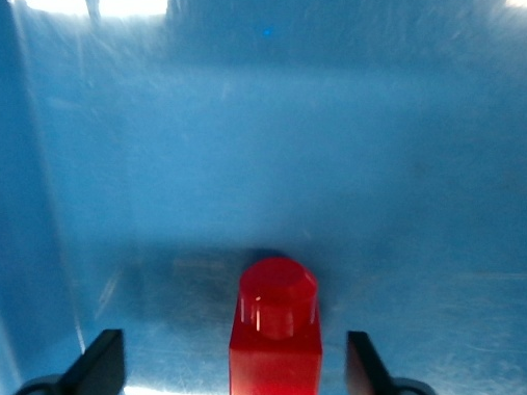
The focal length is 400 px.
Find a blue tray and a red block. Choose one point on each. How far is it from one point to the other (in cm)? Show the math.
Blue tray: at (236, 137), depth ≈ 13.3 cm
Red block: at (275, 356), depth ≈ 13.5 cm
Difference across the image ≈ 7.4 cm
Depth difference = 13.5 - 13.3 = 0.2 cm
Total distance = sqrt(difference across the image^2 + depth difference^2) = sqrt(7.4^2 + 0.2^2) = 7.4 cm
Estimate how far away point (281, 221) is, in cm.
14.7
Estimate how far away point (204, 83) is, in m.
0.126
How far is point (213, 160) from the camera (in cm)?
13.7
